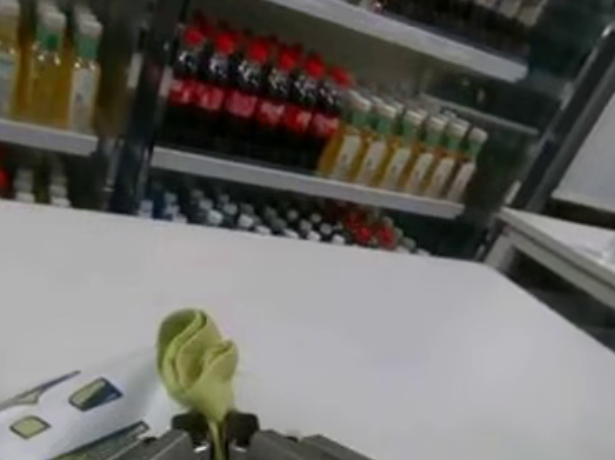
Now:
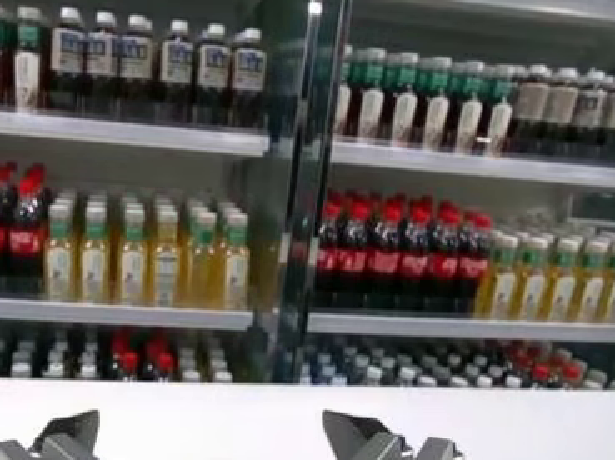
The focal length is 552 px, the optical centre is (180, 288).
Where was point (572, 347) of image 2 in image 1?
[395, 215]
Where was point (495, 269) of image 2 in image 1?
[345, 130]
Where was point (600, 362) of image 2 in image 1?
[413, 231]
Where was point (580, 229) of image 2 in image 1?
[429, 105]
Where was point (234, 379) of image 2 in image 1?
[72, 205]
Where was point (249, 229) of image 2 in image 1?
[102, 41]
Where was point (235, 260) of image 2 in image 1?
[83, 76]
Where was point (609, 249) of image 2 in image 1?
[445, 127]
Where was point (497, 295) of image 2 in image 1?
[341, 156]
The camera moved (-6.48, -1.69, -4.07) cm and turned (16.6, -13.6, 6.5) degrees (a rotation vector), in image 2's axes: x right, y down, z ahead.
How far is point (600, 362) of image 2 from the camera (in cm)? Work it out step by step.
Same point in image 1: (413, 231)
Lens distortion: small
Corrected for the turn = (413, 231) rotated by (-16.6, 13.6, -6.5) degrees = (591, 358)
Shift in x = 591 - 600 = -9 px, too small to triangulate
Estimated depth ~ 143.2 cm
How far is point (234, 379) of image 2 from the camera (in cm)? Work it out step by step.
Same point in image 1: (72, 205)
Lens distortion: small
Corrected for the turn = (72, 205) rotated by (-16.6, 13.6, -6.5) degrees = (206, 372)
Shift in x = 206 - 234 = -28 px
Pixels from centre = 206 - 180 = 26 px
Depth = (focal length * move right - pixels from centre * move ahead) / shift = (552 * (-6.48) - 26 * (-4.07)) / (-28) = (-3576.96 - (-105.82)) / (-28) = -3471.14 / (-28) = 124.0 cm
